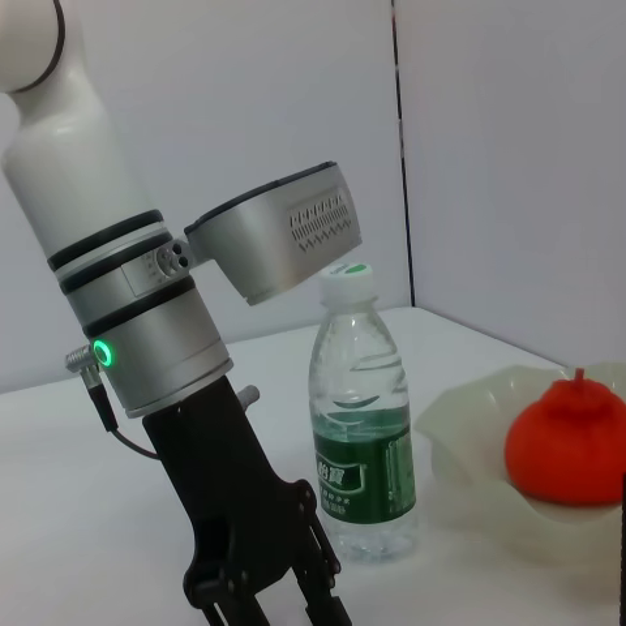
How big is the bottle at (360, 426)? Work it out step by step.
True span ≈ 18.0 cm
Edge pixels: (349, 264), (370, 562)
Apparent span = √((370 − 349)² + (562 − 264)²) = 299 px
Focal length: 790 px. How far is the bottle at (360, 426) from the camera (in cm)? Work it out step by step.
Distance = focal length × true span ÷ apparent span = 790 × 18.0 ÷ 299 = 47.6 cm
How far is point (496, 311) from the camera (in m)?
0.835
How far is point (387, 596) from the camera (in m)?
0.448
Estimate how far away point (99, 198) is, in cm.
35.1
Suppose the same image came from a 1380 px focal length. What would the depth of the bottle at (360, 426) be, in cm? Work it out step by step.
Distance = focal length × true span ÷ apparent span = 1380 × 18.0 ÷ 299 = 83.1 cm
